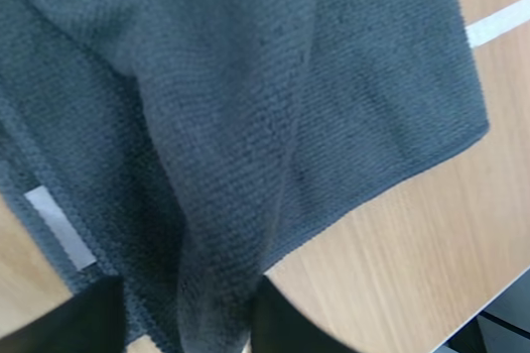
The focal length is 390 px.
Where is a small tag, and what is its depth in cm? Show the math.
Position in the image: (40, 199)
Endpoints: (33, 190), (88, 265)
Size in pixels = √((88 - 33)² + (265 - 190)²) = 93 px
True size ≈ 3.1 cm
Depth = focal length × true size / size in pixels = 390 × 3.1 / 93 = 13.0 cm
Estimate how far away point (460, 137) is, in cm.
17.0
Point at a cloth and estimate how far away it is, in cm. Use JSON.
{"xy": [206, 104], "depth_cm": 9.4}
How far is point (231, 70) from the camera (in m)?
0.094
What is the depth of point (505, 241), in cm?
22.7
